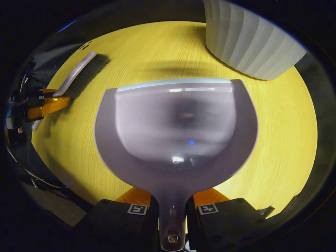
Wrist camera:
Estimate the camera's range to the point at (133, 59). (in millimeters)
196mm
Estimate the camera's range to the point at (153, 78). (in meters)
0.176m
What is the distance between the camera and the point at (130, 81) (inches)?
7.1in
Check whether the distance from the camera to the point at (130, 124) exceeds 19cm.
No
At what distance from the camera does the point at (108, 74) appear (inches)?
7.7in
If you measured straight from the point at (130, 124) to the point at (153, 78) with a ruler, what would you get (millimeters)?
98mm
